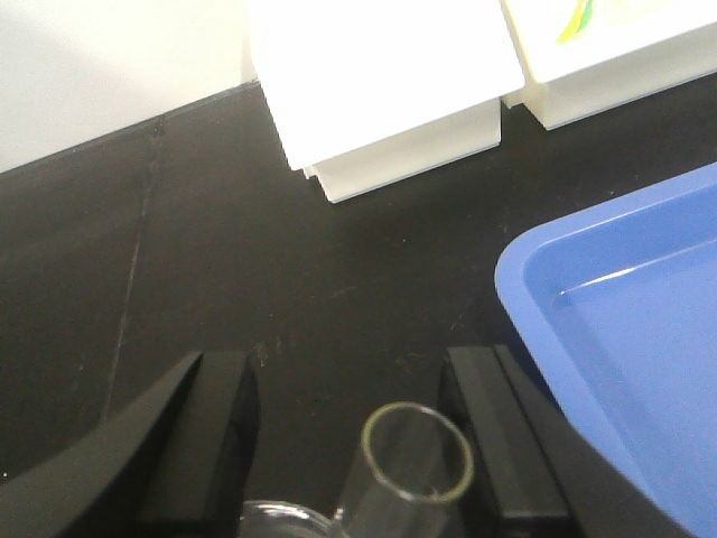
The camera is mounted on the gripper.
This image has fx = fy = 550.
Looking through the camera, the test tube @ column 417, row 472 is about 8.7 cm away.
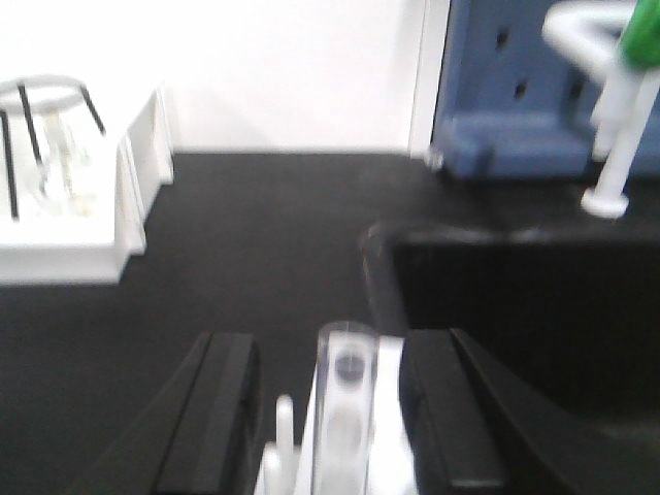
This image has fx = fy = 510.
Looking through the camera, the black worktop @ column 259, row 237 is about 50.2 cm away.
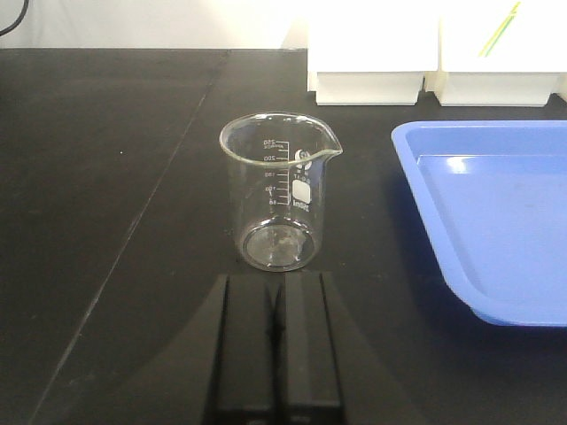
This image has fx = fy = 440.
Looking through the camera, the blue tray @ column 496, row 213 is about 36.6 cm away.
